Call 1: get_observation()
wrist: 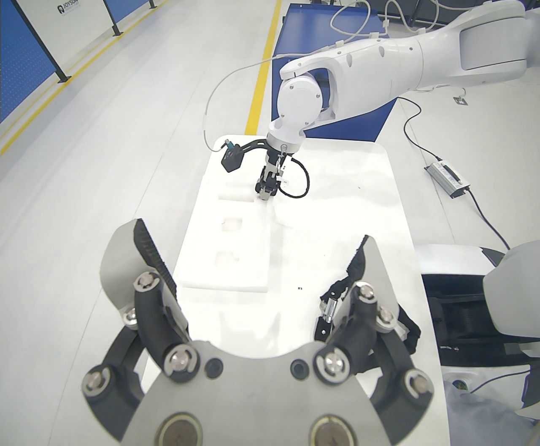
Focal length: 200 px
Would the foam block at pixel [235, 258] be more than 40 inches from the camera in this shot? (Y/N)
N
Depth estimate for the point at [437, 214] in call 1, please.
48.8 inches
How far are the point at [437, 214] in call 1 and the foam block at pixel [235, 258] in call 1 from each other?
56.3 inches
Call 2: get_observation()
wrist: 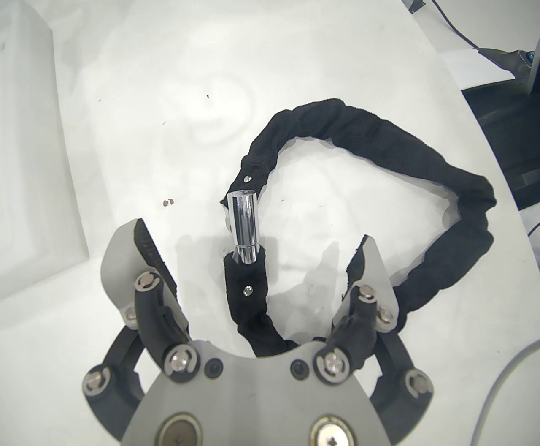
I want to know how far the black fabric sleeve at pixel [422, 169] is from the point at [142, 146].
9.3 inches
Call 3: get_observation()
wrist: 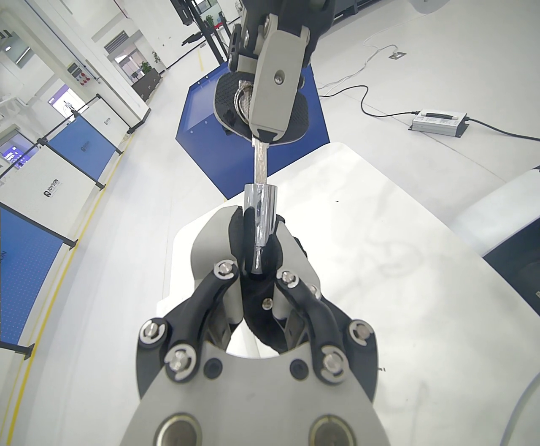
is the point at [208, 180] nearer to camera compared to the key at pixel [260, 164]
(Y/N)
N
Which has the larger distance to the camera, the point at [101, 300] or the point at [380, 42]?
the point at [380, 42]
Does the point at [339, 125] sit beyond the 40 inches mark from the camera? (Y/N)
Y
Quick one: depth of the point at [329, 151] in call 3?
22.1 inches
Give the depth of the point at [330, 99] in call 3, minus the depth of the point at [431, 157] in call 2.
68.6 inches
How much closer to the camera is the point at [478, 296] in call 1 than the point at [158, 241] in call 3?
45.6 inches
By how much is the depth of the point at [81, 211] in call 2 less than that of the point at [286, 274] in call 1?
12.1 inches
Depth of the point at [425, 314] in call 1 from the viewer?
16.7 inches
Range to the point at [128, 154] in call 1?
62.5 inches
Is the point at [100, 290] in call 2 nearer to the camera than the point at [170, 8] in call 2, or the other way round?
the point at [100, 290] in call 2
